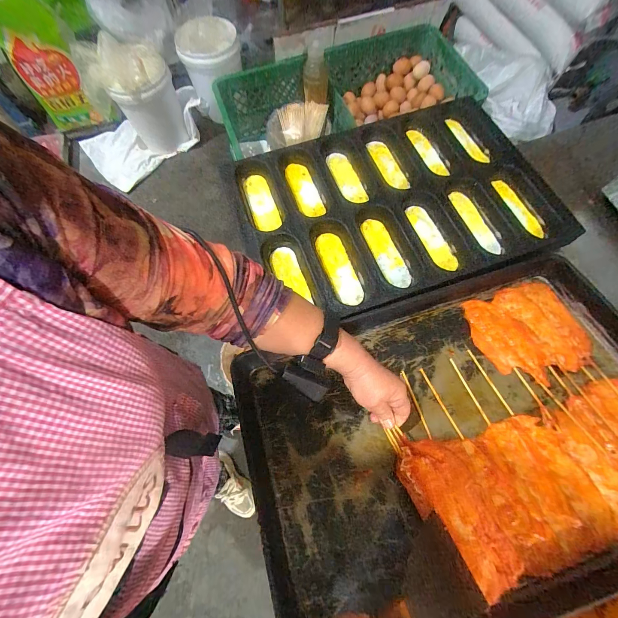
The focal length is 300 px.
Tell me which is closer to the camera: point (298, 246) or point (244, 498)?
point (298, 246)

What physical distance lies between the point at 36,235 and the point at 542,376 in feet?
2.033

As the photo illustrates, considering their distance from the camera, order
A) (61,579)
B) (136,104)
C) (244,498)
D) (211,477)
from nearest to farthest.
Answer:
(61,579)
(211,477)
(244,498)
(136,104)

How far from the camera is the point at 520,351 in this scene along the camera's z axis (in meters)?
0.484

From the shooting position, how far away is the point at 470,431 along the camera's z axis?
445mm

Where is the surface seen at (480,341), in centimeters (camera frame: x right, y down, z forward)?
(29.3, 5.5, 50.5)

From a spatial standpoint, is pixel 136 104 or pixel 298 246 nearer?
pixel 298 246

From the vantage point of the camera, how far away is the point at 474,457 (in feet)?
1.366

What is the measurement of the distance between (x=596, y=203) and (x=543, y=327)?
0.405 m

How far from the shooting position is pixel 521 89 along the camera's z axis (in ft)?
3.288

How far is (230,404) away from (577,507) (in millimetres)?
874

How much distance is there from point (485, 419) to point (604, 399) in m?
0.179

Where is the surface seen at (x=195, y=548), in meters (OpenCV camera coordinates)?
(-0.396, 0.839, 1.037)

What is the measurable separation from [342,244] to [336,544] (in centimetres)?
47.7

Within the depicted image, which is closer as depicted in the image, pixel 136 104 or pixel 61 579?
pixel 61 579

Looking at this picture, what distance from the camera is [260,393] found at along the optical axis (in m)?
0.489

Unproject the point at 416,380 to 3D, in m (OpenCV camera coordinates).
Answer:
(0.175, 0.116, 0.486)

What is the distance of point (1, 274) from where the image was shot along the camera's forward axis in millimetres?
146

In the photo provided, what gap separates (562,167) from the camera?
2.370ft

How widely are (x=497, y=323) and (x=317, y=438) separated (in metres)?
0.361

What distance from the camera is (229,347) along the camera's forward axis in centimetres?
103.0

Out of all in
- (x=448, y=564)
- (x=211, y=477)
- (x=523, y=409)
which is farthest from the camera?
(x=211, y=477)

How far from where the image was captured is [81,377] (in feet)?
0.596
